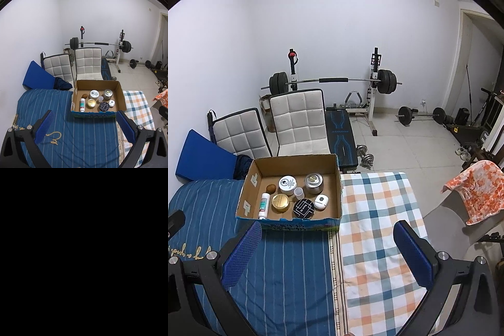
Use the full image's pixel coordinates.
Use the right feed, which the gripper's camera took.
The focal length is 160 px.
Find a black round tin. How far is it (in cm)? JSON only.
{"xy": [304, 207], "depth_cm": 51.6}
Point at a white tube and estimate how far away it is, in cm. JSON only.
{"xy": [263, 205], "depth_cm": 51.8}
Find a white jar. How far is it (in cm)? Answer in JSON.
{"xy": [287, 183], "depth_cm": 56.8}
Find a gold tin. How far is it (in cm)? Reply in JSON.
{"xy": [280, 202], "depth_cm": 53.2}
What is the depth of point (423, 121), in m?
2.145
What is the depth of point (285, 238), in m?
0.480
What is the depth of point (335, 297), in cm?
35.8
